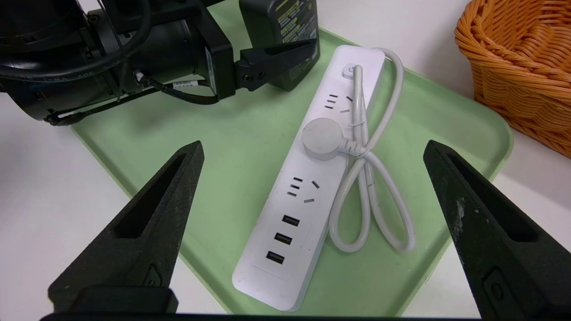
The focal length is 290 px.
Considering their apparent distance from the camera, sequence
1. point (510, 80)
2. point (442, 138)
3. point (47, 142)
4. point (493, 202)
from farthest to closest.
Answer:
point (47, 142), point (442, 138), point (510, 80), point (493, 202)

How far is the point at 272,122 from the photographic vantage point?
292 millimetres

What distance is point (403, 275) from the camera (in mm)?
213

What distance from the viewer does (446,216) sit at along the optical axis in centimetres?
10.0

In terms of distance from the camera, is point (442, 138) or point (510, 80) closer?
point (510, 80)

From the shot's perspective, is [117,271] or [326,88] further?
[326,88]

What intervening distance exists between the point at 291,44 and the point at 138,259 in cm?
19.8

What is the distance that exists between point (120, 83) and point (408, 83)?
255 millimetres

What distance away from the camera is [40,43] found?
164 mm

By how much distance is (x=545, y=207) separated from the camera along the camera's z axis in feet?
0.73

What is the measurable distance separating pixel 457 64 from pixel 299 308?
0.28 metres

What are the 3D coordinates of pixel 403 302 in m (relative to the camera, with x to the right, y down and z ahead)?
(0.080, 0.097, 0.199)

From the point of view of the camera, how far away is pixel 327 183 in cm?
22.0

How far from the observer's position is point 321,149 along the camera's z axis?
0.712 ft

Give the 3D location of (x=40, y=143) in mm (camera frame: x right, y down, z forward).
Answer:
(-282, -22, 327)

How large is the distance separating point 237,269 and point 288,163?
87 mm

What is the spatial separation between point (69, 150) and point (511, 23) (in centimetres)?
46.1

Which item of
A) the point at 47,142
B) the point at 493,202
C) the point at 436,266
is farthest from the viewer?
the point at 47,142

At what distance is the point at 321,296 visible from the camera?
214mm

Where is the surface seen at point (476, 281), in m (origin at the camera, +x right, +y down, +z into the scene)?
(0.054, 0.034, 0.081)

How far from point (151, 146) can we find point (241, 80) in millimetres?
143

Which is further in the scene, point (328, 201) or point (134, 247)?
point (328, 201)

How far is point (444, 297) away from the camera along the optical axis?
0.669 feet
